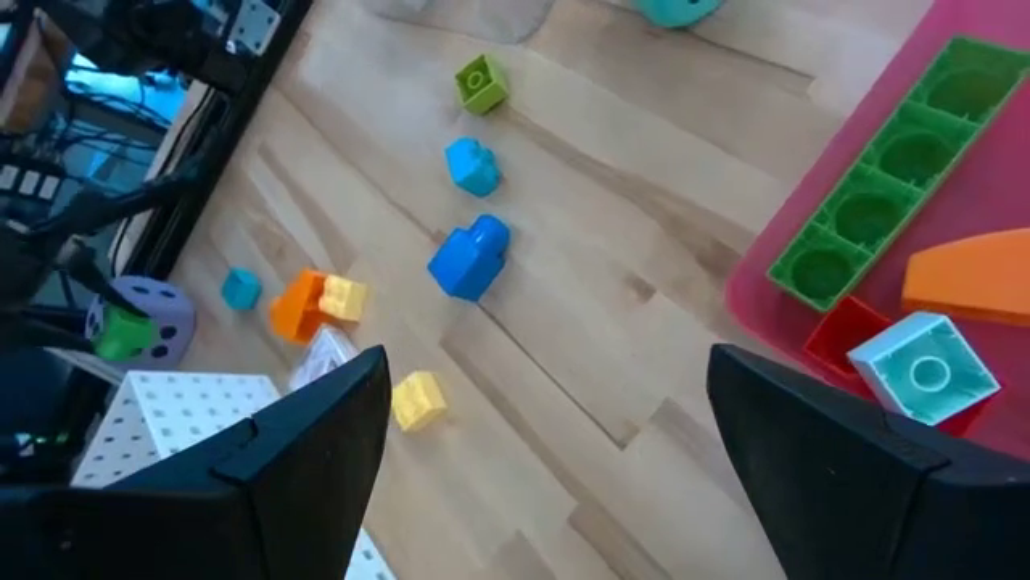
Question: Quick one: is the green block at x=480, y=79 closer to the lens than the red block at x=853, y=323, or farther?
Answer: farther

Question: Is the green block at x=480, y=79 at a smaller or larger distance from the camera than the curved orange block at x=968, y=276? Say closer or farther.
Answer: farther

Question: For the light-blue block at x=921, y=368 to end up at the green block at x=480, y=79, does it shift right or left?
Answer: left

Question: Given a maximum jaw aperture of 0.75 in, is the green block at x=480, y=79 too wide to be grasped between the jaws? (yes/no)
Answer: Yes.

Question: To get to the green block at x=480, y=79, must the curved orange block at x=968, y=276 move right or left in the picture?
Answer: left

